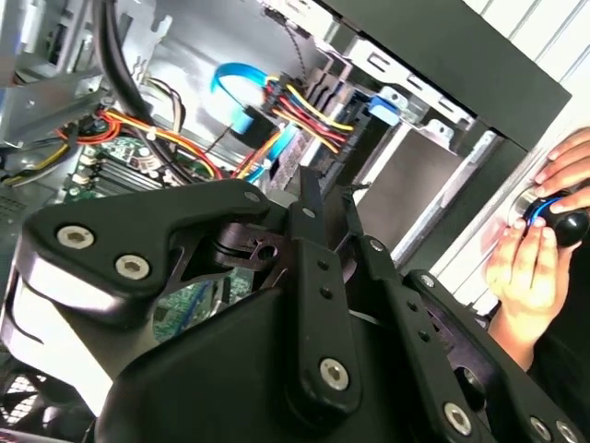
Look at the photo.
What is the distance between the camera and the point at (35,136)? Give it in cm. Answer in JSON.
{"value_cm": 21}
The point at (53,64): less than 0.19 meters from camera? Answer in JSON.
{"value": false}
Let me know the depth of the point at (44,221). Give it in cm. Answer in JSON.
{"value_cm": 7}
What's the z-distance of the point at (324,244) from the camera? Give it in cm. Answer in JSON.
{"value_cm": 11}
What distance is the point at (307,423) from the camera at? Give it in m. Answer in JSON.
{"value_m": 0.06}
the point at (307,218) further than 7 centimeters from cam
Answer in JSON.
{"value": true}
